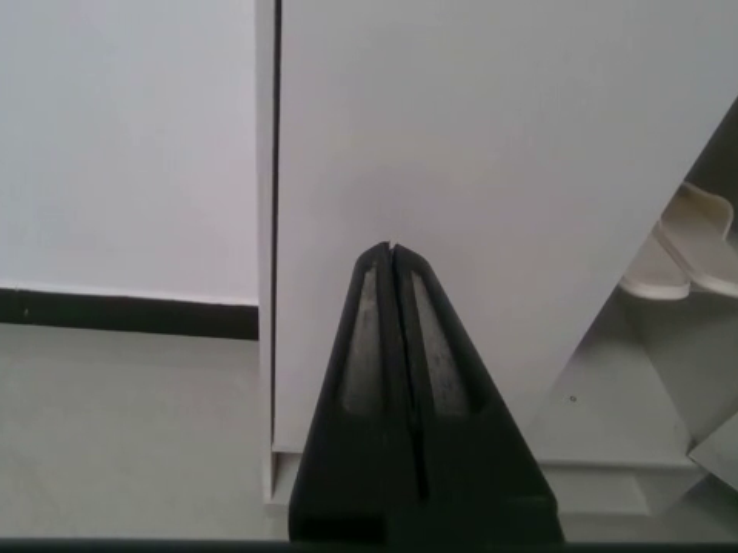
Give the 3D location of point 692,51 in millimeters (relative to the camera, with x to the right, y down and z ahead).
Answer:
(152, -106, 243)

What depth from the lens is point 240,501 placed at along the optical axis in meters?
0.576

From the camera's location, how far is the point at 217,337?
0.729 m

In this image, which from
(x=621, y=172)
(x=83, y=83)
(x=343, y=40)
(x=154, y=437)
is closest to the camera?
(x=343, y=40)

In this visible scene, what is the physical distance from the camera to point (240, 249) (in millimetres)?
644

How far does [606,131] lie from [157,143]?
1.502 feet

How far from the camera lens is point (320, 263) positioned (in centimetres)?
31.6

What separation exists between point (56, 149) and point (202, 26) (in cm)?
22.4

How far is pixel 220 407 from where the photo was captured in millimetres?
655

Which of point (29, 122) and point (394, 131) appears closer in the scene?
point (394, 131)

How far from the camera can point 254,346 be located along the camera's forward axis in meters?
0.735

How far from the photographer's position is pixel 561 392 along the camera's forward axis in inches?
23.24

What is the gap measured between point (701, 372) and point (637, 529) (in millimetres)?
215

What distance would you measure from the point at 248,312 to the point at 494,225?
1.546 feet

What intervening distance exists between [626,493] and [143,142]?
0.714 metres

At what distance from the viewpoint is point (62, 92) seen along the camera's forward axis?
1.666 feet

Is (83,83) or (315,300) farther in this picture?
(83,83)

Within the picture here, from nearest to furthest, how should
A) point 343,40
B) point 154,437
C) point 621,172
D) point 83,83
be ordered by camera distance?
point 343,40, point 621,172, point 83,83, point 154,437

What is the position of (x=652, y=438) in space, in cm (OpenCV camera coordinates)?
(31.4, 18.0, 56.5)

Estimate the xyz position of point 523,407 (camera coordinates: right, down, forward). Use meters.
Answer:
(0.132, 0.113, 0.435)

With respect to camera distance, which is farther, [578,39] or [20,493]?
[20,493]

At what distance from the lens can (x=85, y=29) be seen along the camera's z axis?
47.2 cm

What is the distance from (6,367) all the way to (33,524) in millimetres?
229
